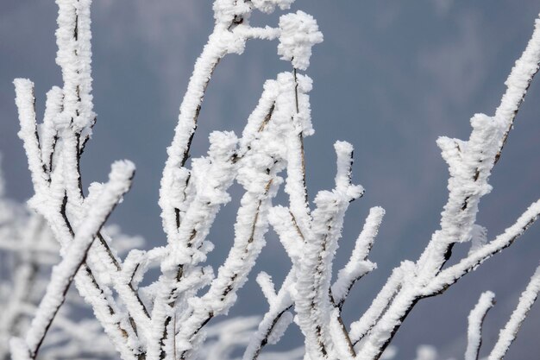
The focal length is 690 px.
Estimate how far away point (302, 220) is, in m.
0.54
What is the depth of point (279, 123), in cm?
53.6
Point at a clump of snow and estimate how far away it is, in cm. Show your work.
Pixel: (298, 38)
Endpoints: (297, 68), (299, 10)
Apparent span = sqrt((299 - 297)^2 + (68 - 10)^2) = 58 px
Real span: about 4.3 cm
Distance from the camera = focal length * real span / apparent span = 690 * 4.3 / 58 = 51.2 cm
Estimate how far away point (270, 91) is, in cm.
56.4
